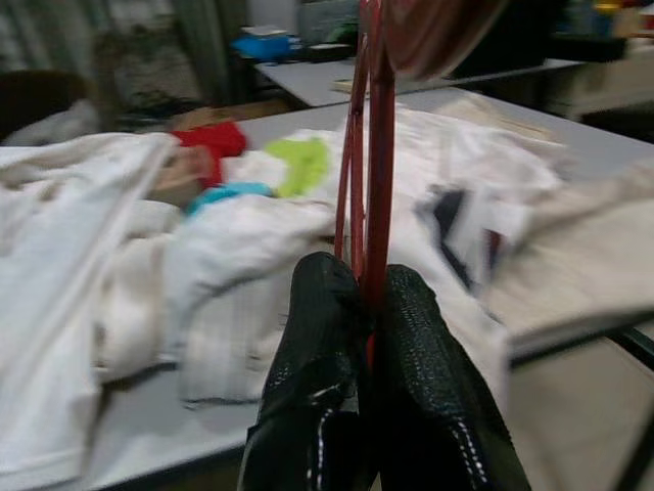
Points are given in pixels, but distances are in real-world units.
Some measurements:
Between pixel (x=320, y=168) and pixel (x=518, y=357), the distance is 27cm.
The real-world distance between pixel (x=276, y=163) and pixel (x=477, y=207) is approximately 25cm.
Of pixel (x=320, y=168) and pixel (x=87, y=409), the one nearer the lens is pixel (x=87, y=409).
Measured from the camera, pixel (x=477, y=207) is 29cm away.
The range from the camera to pixel (x=518, y=357) is 26cm.
Pixel (x=147, y=463) is at a depth of 22cm.
The distance from the camera to pixel (x=276, y=163) comes out to 47cm.
Looking through the camera, pixel (x=249, y=285) is about 25cm away.
